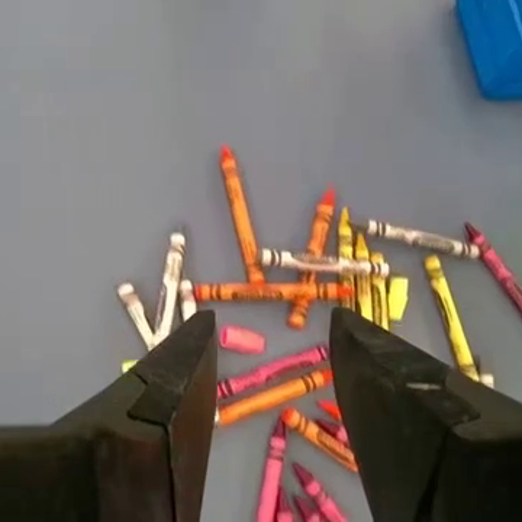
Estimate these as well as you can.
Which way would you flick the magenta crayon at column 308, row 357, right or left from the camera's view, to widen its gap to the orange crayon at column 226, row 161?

Right

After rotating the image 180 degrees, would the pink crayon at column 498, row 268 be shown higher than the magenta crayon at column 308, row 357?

No

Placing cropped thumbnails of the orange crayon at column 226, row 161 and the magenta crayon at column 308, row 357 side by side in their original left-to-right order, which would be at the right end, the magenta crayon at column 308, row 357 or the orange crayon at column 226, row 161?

The magenta crayon

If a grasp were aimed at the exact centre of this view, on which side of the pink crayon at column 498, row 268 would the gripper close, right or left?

Left

